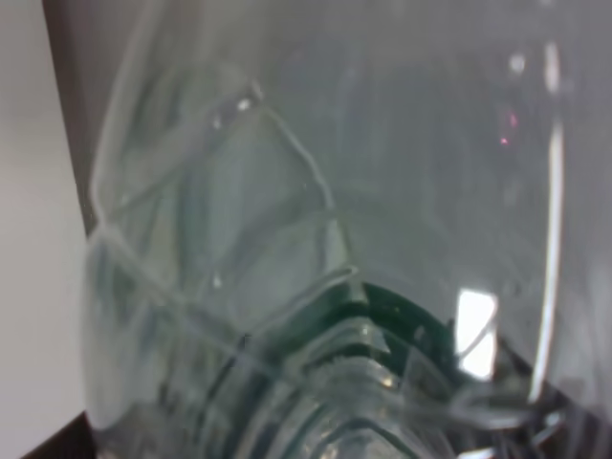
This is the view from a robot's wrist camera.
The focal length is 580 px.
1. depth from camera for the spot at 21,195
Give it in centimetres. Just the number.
24.2
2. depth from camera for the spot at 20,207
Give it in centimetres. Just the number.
24.2
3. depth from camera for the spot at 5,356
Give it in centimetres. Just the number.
24.4
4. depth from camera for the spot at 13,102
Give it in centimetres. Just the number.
23.2
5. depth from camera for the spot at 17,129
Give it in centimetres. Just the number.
23.7
